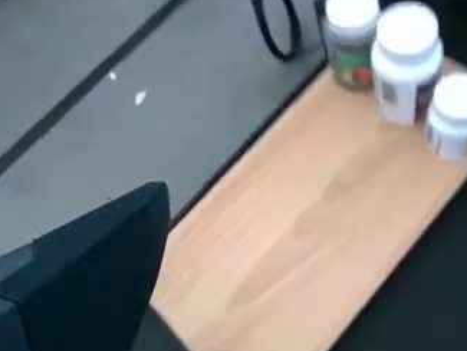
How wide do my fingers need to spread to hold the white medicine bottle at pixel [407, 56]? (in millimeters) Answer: About 62 mm.
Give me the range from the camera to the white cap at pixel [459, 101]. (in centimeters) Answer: About 40.3 cm.
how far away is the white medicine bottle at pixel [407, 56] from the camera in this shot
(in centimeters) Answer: About 40.0 cm.
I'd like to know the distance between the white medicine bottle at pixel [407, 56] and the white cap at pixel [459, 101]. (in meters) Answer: About 0.059 m.
